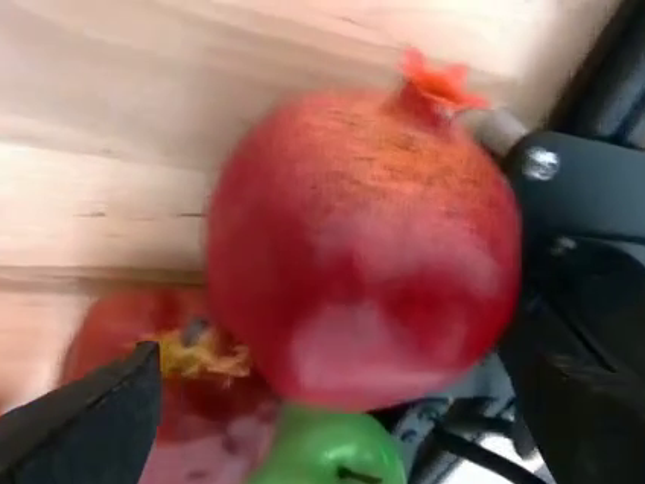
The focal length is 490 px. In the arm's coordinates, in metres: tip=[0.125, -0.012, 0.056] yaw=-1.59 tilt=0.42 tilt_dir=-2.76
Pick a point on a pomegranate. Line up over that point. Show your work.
Pomegranate: at (365, 250)
Going straight down, the gripper lands at: (348, 359)
Error right in the image ≈ 0.004 m
Error up in the image ≈ 0.024 m
Image right, in the arm's axes = (cos(yaw), sin(yaw)) = (cos(-1.59), sin(-1.59)) = (-0.019, -1.000)
Image up, in the arm's axes = (-sin(yaw), cos(yaw)) = (1.000, -0.019)
Move = error right × image right + error up × image up = 0.004 × (-0.019, -1.000) + 0.024 × (1.000, -0.019) = (0.024, -0.004) m
Target = tip + move = (0.125, -0.012) + (0.024, -0.004) = (0.149, -0.016) m
Distance to move = √(0.024² + (-0.004)²) = 0.024 m
Lined up to begin with (within 0.02 m)? 0.024 ≥ 0.02, so no
